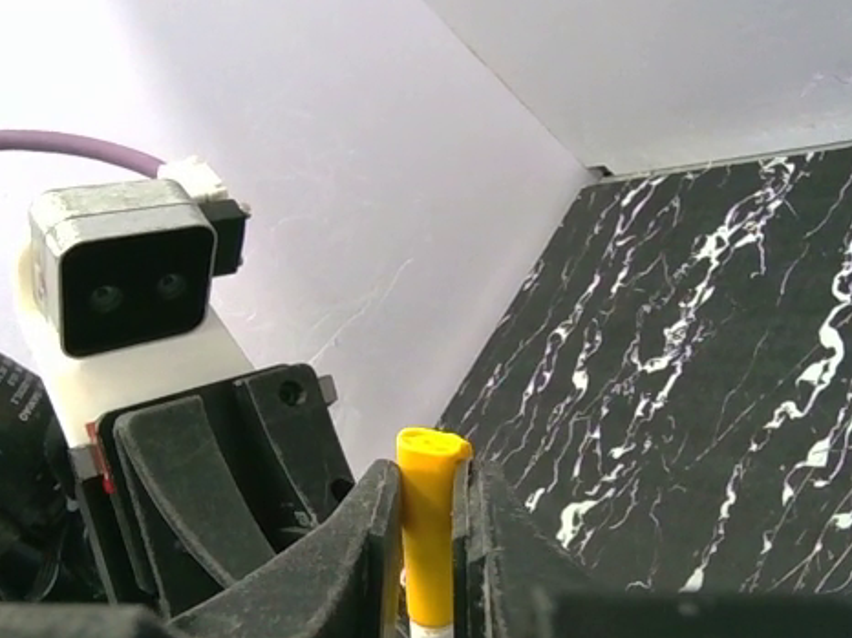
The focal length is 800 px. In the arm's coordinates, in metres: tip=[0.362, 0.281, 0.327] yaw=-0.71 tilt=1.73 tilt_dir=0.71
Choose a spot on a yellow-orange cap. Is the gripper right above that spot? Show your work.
Yellow-orange cap: at (428, 450)
Going straight down, the gripper lands at: (432, 476)
Error right in the picture ≈ 0.004 m
Error up in the picture ≈ 0.000 m
Picture right, in the arm's axes = (cos(yaw), sin(yaw)) = (cos(-0.71), sin(-0.71)) = (0.758, -0.652)
Picture up, in the arm's axes = (-sin(yaw), cos(yaw)) = (0.652, 0.758)
Move = error right * picture right + error up * picture up = 0.004 * (0.758, -0.652) + 0.000 * (0.652, 0.758) = (0.003, -0.003) m
Target = tip + move = (0.362, 0.281) + (0.003, -0.003) = (0.365, 0.278) m
Length of the move = sqrt(0.003^2 + (-0.003)^2) = 0.004 m
Lined up (within 0.02 m)? 0.004 < 0.02, so yes
